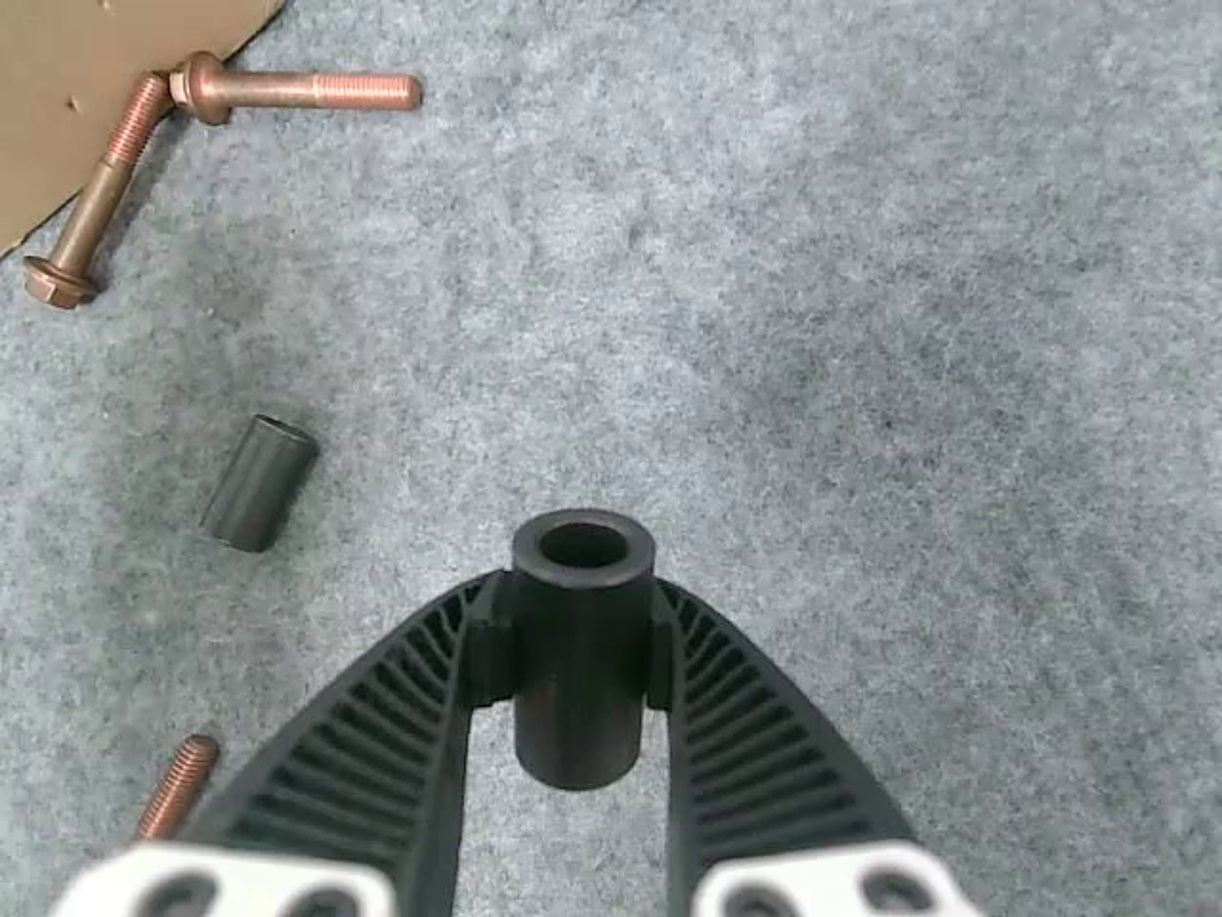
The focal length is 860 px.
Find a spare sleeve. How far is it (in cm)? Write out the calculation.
Pixel: (258, 484)
Edges: (230, 544), (289, 426)
Size in pixels = sqrt((289 - 230)**2 + (544 - 426)**2) = 132 px
Physical size ~ 3.6 cm
Depth = focal length * physical size / size in pixels = 860 * 3.6 / 132 = 23.5 cm
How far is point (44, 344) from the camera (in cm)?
27.3
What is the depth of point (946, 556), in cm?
19.9
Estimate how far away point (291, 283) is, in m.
0.25
